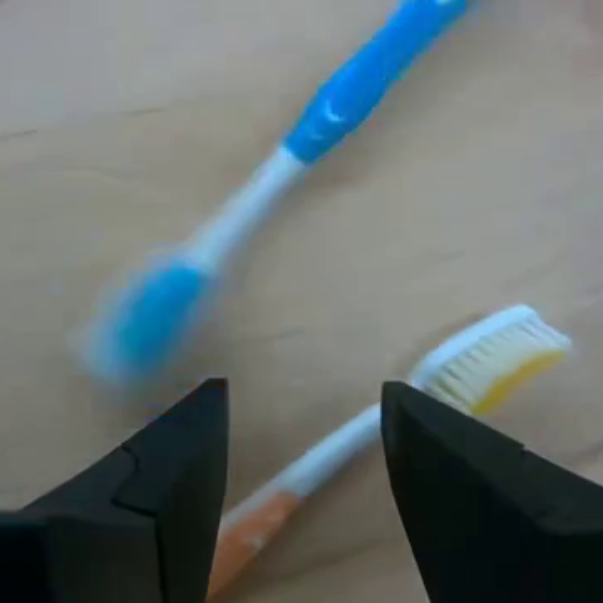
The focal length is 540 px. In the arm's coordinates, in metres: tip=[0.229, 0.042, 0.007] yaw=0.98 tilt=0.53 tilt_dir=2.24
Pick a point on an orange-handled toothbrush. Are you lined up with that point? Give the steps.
Orange-handled toothbrush: at (337, 449)
Going straight down, the gripper lands at: (295, 400)
Gap right in the image ~ 0.009 m
Gap up in the image ~ -0.011 m
Image right, in the arm's axes = (cos(yaw), sin(yaw)) = (cos(0.98), sin(0.98)) = (0.557, 0.830)
Image up, in the arm's axes = (-sin(yaw), cos(yaw)) = (-0.830, 0.557)
Move = gap right * image right + gap up * image up = 0.009 * (0.557, 0.830) + (-0.011) * (-0.830, 0.557) = (0.014, 0.001) m
Goal = tip + move = (0.229, 0.042) + (0.014, 0.001) = (0.243, 0.043) m
Distance to move = sqrt(0.014**2 + 0.001**2) = 0.014 m
Lined up (within 0.02 m)? 0.014 < 0.02, so yes
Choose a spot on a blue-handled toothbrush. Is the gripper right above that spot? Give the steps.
Blue-handled toothbrush: at (268, 168)
Going straight down, the gripper lands at: (295, 400)
Gap right in the image ~ -0.005 m
Gap up in the image ~ 0.053 m
Image right, in the arm's axes = (cos(yaw), sin(yaw)) = (cos(0.98), sin(0.98)) = (0.557, 0.830)
Image up, in the arm's axes = (-sin(yaw), cos(yaw)) = (-0.830, 0.557)
Move = gap right * image right + gap up * image up = -0.005 * (0.557, 0.830) + 0.053 * (-0.830, 0.557) = (-0.047, 0.025) m
Goal = tip + move = (0.229, 0.042) + (-0.047, 0.025) = (0.182, 0.067) m
Distance to move = sqrt((-0.047)**2 + 0.025**2) = 0.053 m
Lined up (within 0.02 m)? 0.053 >= 0.02, so no
